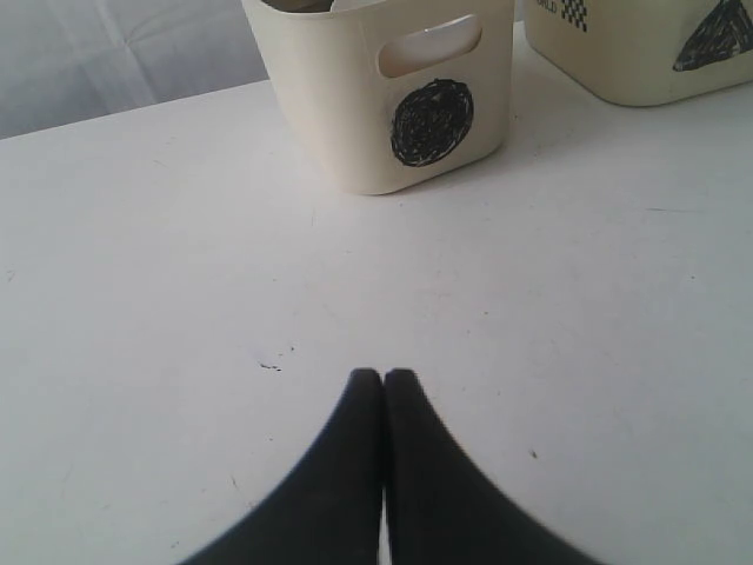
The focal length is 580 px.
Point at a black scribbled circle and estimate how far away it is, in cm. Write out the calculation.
Position in the image: (432, 120)
Opposite edges: (392, 146), (472, 98)
Size in pixels = √((472 - 392)² + (146 - 98)²) = 93 px
True size ≈ 6.9 cm
Depth = focal length × true size / size in pixels = 580 × 6.9 / 93 = 43.0 cm
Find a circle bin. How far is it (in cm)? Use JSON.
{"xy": [388, 123], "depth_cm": 41.8}
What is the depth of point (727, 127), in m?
0.458
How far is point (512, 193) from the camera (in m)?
0.442
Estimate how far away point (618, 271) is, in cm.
35.8
